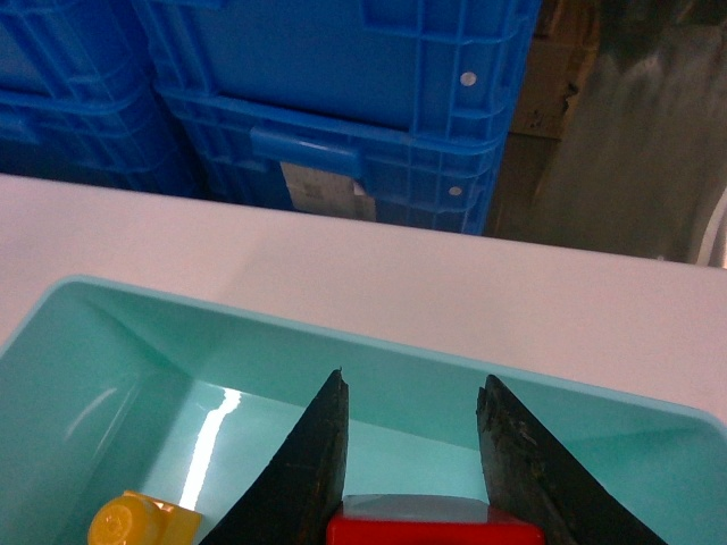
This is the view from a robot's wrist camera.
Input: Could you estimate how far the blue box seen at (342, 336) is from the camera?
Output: 19.8 cm
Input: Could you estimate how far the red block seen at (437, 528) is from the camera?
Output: 6.7 cm
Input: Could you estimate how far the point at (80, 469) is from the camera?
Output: 25.8 cm
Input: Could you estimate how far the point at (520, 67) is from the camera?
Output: 35.7 cm
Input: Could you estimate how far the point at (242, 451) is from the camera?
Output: 27.2 cm
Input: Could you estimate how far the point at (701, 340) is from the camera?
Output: 30.9 cm
